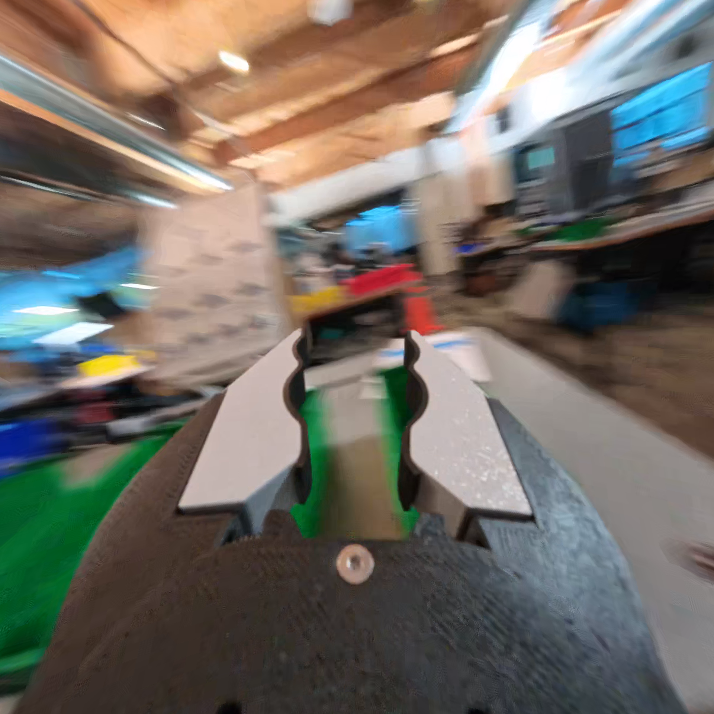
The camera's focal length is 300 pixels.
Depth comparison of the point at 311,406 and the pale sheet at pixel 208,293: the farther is the pale sheet at pixel 208,293.
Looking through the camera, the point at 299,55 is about 358 centimetres away.
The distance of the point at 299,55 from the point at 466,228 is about 305 centimetres.
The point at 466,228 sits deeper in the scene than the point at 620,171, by 361 centimetres.
